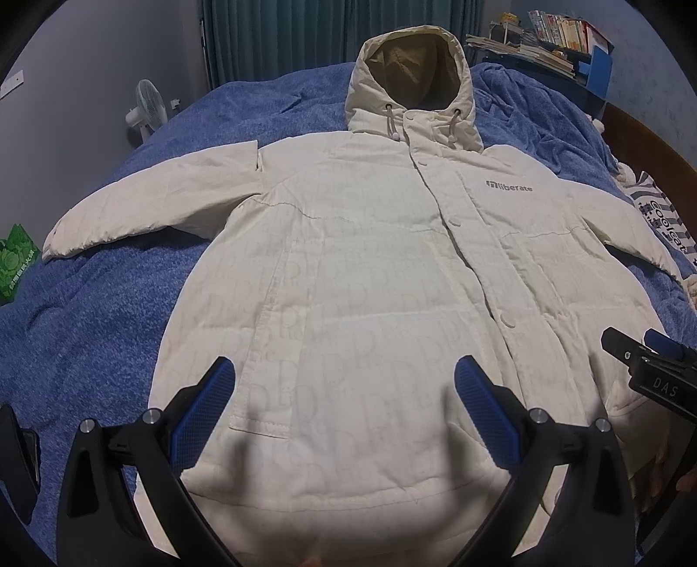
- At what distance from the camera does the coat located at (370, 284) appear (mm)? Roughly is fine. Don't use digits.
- one hundred ninety-nine millimetres
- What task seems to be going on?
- Folding or arranging a coat
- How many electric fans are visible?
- One fan
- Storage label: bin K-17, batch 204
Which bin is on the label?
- The label says bin K-17.
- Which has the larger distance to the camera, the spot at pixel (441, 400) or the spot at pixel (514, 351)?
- the spot at pixel (514, 351)
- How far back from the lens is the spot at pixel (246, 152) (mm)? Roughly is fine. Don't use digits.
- three hundred fifty-five millimetres
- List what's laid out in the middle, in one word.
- Coat
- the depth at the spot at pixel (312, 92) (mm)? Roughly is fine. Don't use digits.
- six hundred nineteen millimetres
